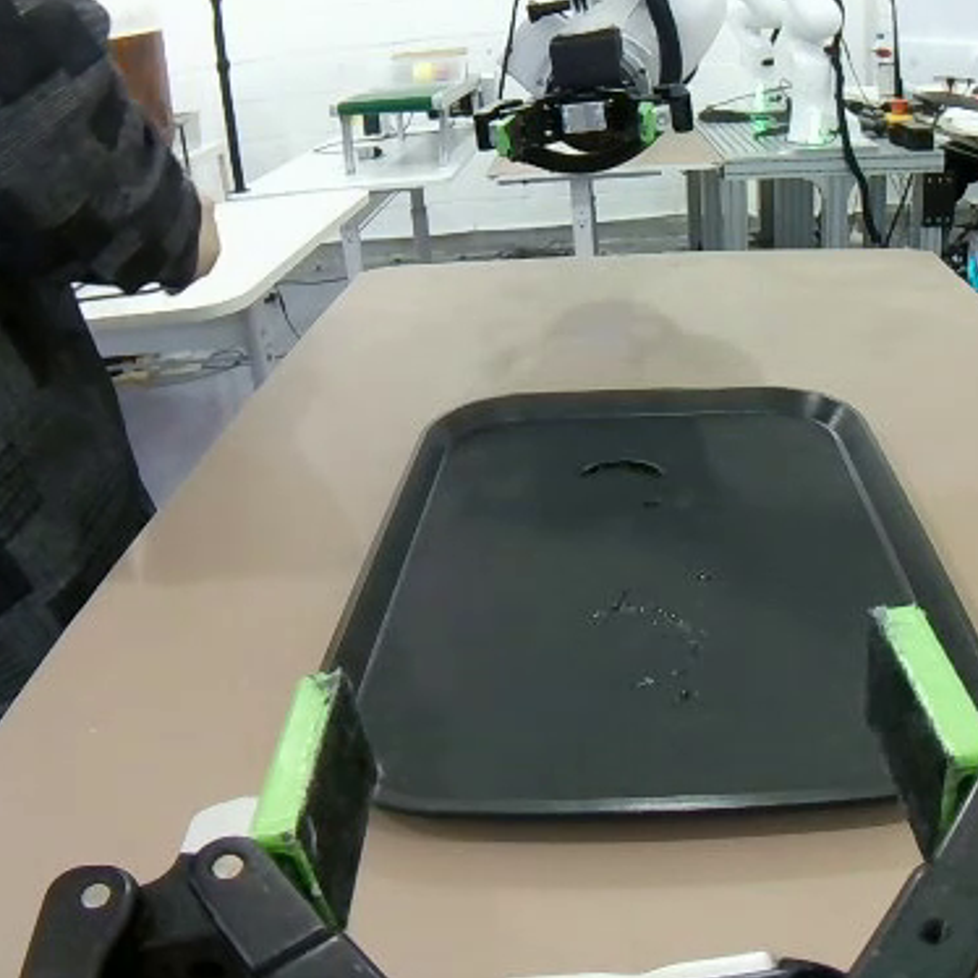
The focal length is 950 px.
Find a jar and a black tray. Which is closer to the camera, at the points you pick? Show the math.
Jar: pixel (134, 3), depth ~ 91.2 cm
Black tray: pixel (621, 584), depth ~ 43.3 cm
Compare the depths: 43.3 < 91.2
Answer: black tray
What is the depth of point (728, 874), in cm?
27.7
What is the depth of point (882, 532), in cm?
45.6
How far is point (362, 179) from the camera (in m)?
2.351
